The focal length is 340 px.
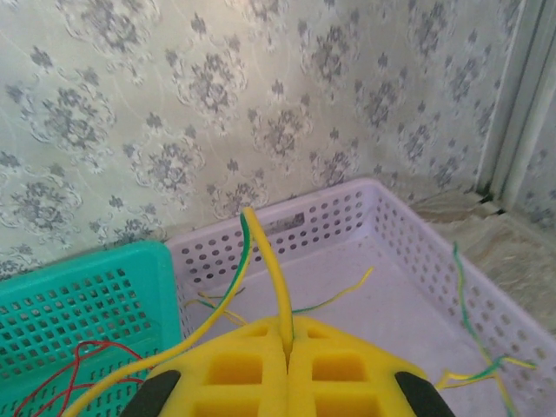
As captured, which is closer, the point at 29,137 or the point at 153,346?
the point at 29,137

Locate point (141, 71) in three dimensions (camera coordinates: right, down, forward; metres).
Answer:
(-0.113, -0.110, 0.270)

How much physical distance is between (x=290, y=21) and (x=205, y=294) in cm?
29.4

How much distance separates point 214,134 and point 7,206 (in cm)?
18.6

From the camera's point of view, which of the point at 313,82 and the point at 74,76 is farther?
the point at 313,82

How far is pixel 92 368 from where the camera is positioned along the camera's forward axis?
33.6 centimetres

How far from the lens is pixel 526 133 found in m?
0.442

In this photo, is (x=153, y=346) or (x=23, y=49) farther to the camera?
(x=153, y=346)

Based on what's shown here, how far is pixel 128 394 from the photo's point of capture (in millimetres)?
316

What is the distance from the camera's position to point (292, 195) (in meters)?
0.394

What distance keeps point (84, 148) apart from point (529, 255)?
0.473 m

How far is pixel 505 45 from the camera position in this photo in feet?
1.290

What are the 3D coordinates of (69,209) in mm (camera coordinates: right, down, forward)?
(-193, 1, 307)

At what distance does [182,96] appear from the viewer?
0.292 metres

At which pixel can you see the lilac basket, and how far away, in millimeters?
[408,252], 367 millimeters

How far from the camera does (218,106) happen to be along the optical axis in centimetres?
30.8

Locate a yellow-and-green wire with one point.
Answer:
(277, 275)

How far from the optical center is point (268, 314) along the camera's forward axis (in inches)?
14.34

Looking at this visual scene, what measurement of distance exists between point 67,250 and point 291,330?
325 mm
